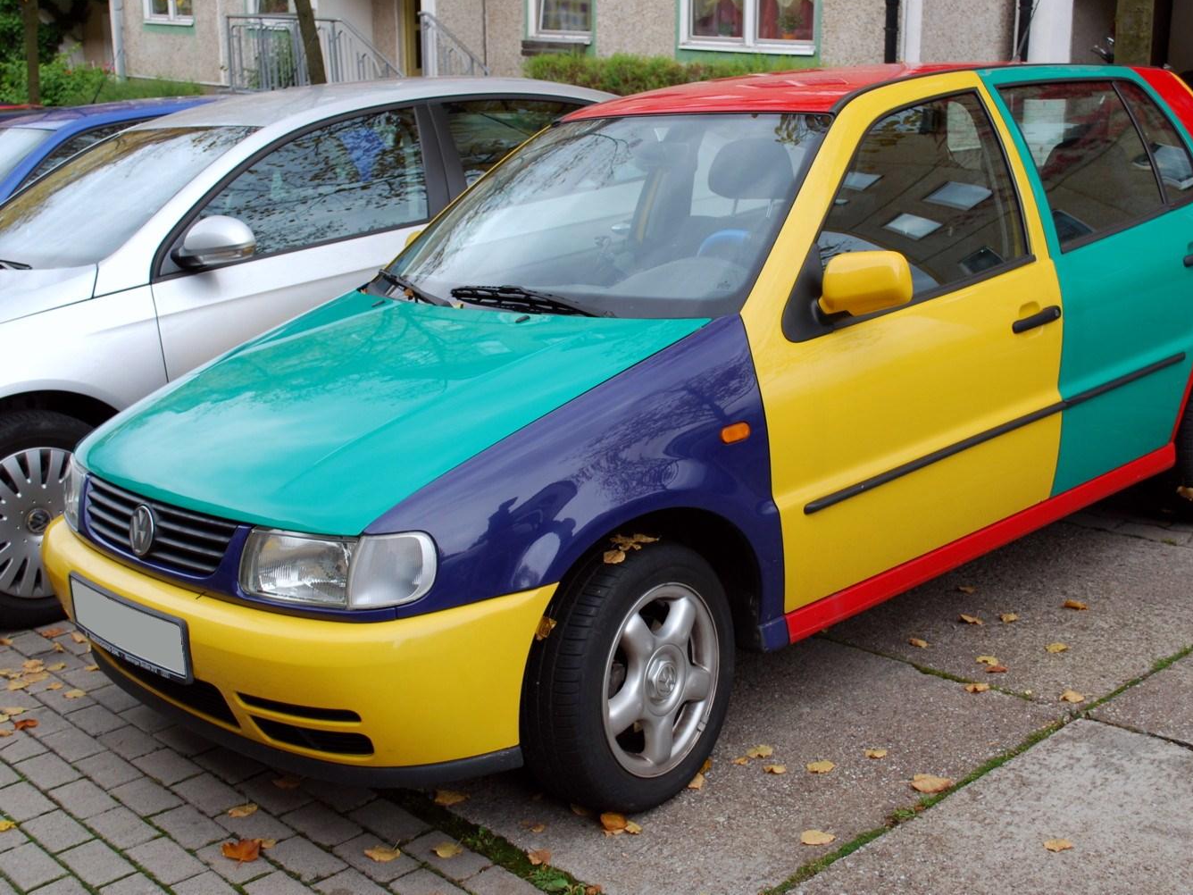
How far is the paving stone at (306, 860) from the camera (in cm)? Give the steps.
Edge pixels: (266, 851), (345, 865)
True size: about 19.8 cm
Size in pixels = sqrt((345 - 266)^2 + (865 - 851)^2) = 80 px
Focal length: about 1450 px
Depth = focal length * true size / size in pixels = 1450 * 19.8 / 80 = 358.9 cm
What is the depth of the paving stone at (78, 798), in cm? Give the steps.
Edge pixels: (49, 793), (115, 805)
True size: about 18.2 cm
Size in pixels = sqrt((115 - 49)^2 + (805 - 793)^2) = 67 px
Depth = focal length * true size / size in pixels = 1450 * 18.2 / 67 = 393.9 cm
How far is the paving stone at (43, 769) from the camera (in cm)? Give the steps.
Edge pixels: (14, 766), (79, 777)
True size: about 18.7 cm
Size in pixels = sqrt((79 - 14)^2 + (777 - 766)^2) = 66 px
Depth = focal length * true size / size in pixels = 1450 * 18.7 / 66 = 410.8 cm
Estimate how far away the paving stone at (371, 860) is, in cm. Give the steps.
Edge pixels: (335, 849), (418, 865)
True size: about 20.9 cm
Size in pixels = sqrt((418 - 335)^2 + (865 - 849)^2) = 85 px
Depth = focal length * true size / size in pixels = 1450 * 20.9 / 85 = 356.5 cm
